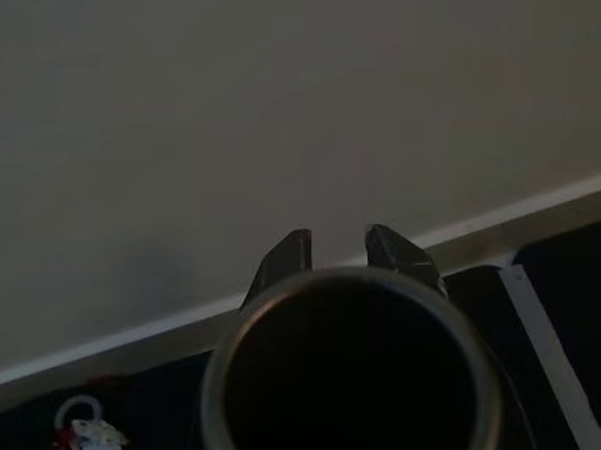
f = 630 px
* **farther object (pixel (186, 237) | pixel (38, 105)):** pixel (186, 237)
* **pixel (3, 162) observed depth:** 17.8 in
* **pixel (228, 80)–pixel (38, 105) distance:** 5.1 in
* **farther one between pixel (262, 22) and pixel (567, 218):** pixel (567, 218)
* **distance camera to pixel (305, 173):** 21.2 in
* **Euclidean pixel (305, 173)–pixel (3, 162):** 9.3 in
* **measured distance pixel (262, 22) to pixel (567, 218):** 18.6 in
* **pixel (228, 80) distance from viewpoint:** 17.1 in
